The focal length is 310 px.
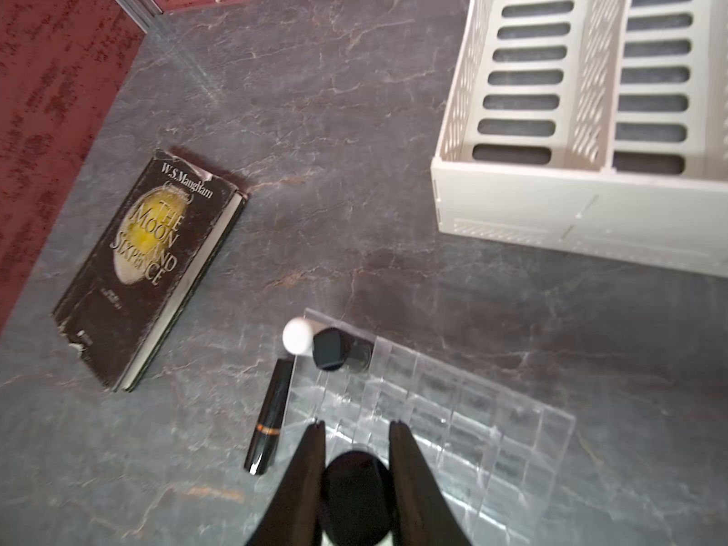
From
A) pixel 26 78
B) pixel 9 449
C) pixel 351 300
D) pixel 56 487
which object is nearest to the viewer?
pixel 351 300

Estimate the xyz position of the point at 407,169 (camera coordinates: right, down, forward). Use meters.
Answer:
(0.039, -0.088, 0.278)

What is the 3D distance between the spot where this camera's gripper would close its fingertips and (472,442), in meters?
0.148

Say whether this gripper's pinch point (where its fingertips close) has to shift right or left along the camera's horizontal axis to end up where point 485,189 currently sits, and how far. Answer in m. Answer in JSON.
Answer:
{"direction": "right", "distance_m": 0.073}

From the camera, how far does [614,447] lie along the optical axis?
191mm

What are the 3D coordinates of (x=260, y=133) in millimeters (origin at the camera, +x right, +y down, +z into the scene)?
(-118, -148, 341)

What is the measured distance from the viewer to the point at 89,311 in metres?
0.314

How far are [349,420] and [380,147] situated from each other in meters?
0.225

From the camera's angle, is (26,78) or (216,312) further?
(26,78)

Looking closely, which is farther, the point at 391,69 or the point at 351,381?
the point at 391,69

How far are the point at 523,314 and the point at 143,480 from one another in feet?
1.132

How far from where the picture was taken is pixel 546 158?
0.799 feet

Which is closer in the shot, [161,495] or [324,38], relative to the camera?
[161,495]

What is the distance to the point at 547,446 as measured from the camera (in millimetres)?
200

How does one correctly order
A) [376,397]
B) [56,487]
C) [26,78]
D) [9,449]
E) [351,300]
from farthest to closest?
[26,78], [9,449], [56,487], [351,300], [376,397]

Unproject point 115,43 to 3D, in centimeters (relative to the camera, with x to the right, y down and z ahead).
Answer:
(-41.2, -35.4, 48.5)

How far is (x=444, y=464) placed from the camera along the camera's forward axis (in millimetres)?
211

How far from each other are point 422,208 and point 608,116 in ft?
0.434

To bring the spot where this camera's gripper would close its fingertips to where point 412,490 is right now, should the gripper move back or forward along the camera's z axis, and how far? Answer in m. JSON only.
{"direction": "back", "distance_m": 0.028}

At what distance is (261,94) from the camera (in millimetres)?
358

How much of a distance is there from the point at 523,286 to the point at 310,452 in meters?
0.199

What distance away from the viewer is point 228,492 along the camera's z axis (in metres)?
0.246

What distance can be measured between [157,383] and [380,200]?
269mm

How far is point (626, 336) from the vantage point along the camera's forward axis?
8.02 inches

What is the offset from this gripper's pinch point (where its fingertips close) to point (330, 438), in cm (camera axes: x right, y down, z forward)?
(-2.4, 6.9, 14.0)

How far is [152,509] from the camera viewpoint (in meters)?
0.259
